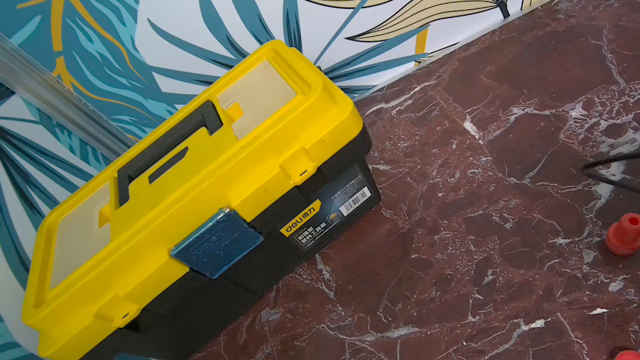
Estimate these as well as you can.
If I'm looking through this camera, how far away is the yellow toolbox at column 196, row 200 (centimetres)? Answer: 28.2 centimetres
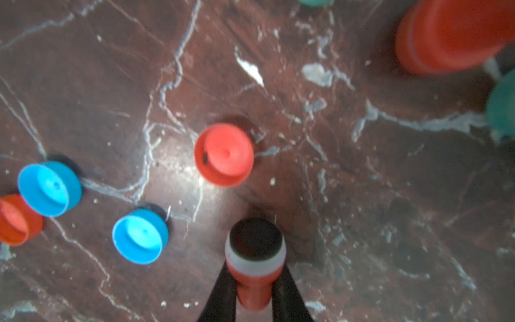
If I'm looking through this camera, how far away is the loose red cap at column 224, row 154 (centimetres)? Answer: 8.4 centimetres
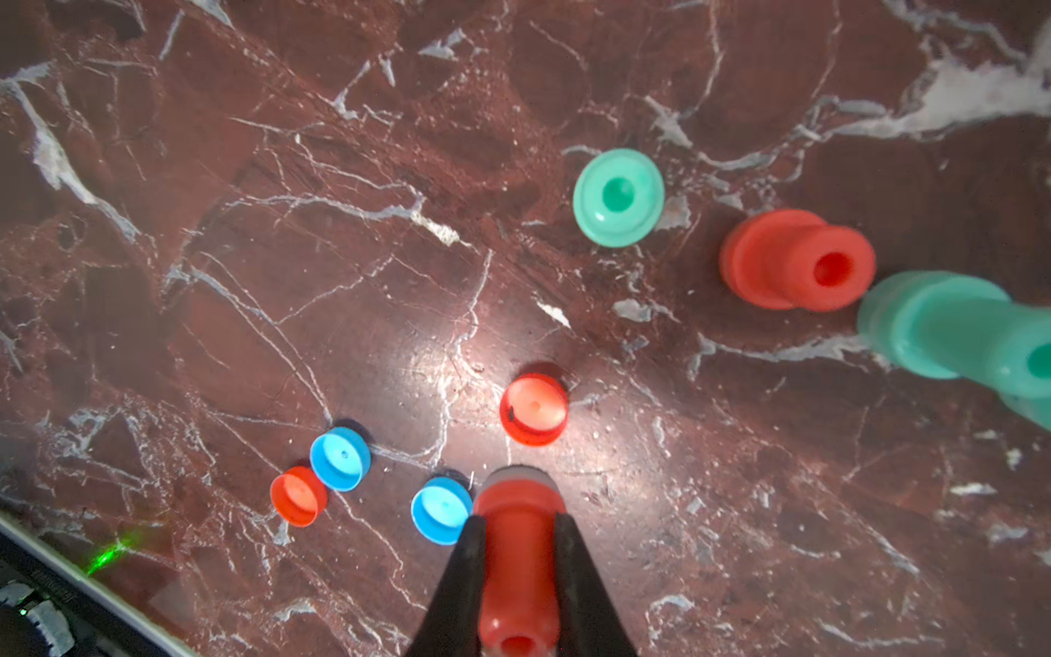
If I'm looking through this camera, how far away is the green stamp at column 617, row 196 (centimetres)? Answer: 8.9 centimetres
